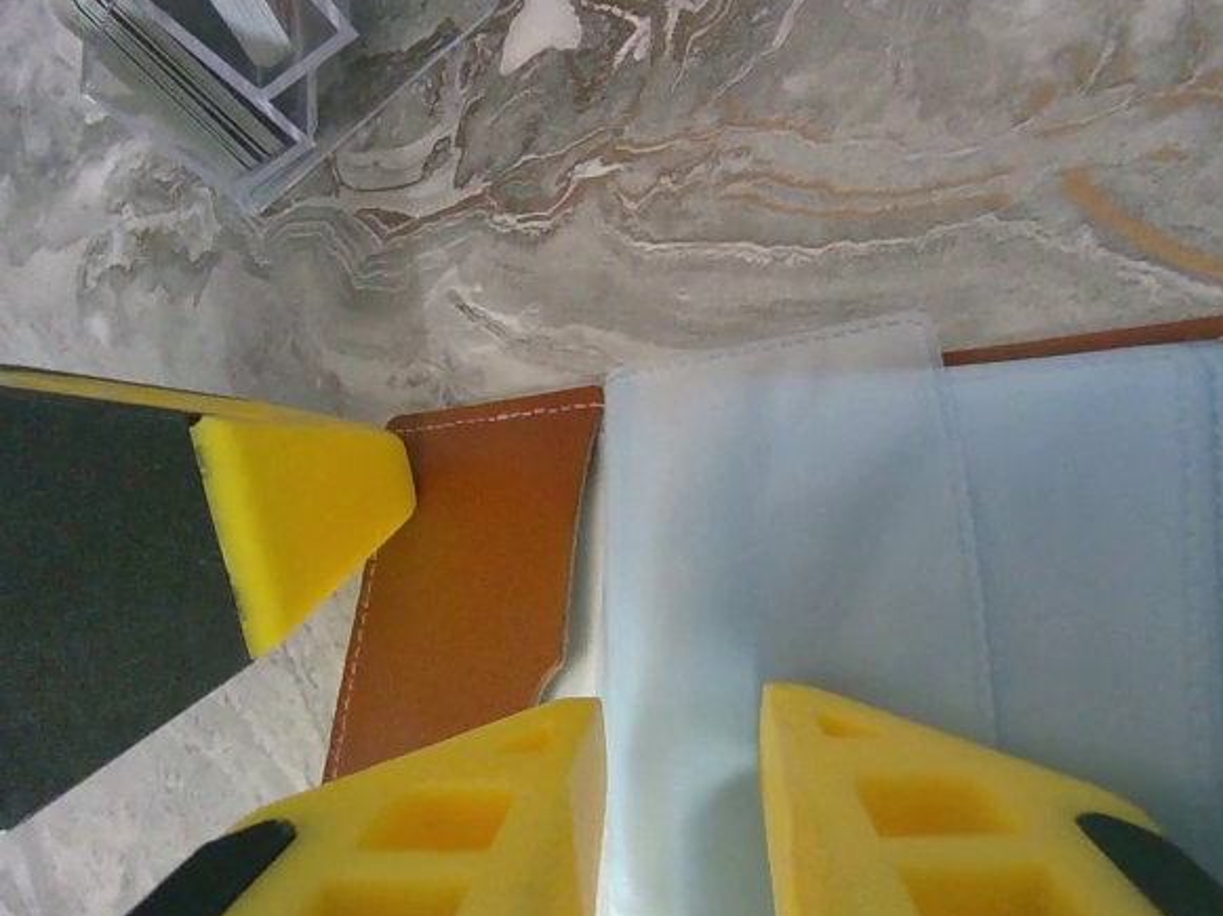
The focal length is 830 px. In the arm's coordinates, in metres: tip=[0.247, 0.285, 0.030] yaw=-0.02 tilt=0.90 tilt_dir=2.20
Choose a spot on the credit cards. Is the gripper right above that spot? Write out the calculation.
Credit cards: at (158, 32)
Spot straight below the gripper: (747, 721)
Offset right in the image ≈ -0.103 m
Offset up in the image ≈ 0.125 m
Image right, in the arm's axes = (cos(yaw), sin(yaw)) = (cos(-0.02), sin(-0.02)) = (1.000, -0.020)
Image up, in the arm's axes = (-sin(yaw), cos(yaw)) = (0.020, 1.000)
Move = offset right · image right + offset up · image up = -0.103 · (1.000, -0.020) + 0.125 · (0.020, 1.000) = (-0.100, 0.127) m
New position = tip + move = (0.247, 0.285) + (-0.100, 0.127) = (0.147, 0.412) m
Distance to move = √((-0.100)² + 0.127²) = 0.162 m
Lined up (within 0.02 m)? 0.162 ≥ 0.02, so no
